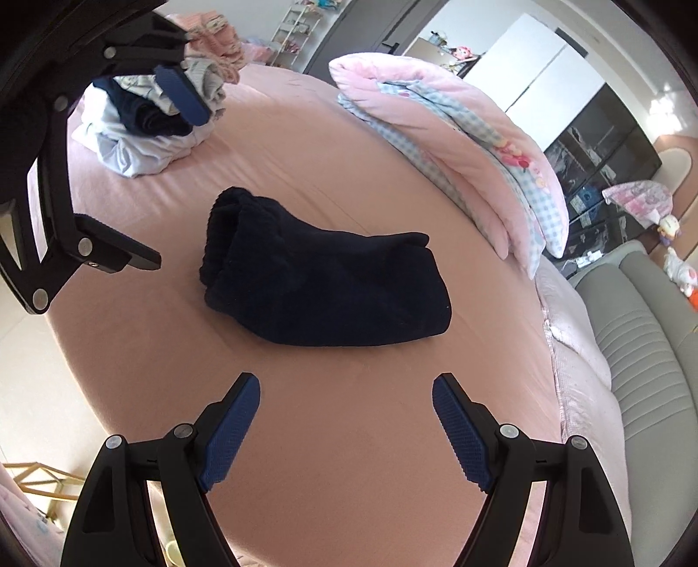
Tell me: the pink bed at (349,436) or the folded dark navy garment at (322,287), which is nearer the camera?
The pink bed is nearer the lens.
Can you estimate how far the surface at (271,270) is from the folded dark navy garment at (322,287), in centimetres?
Around 5.3 centimetres.
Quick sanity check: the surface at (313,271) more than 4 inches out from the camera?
yep
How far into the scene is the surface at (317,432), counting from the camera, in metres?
I'd say 0.173 metres.
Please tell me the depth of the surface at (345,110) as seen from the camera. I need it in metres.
About 0.820 metres.
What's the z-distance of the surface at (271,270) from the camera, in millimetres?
167 millimetres.
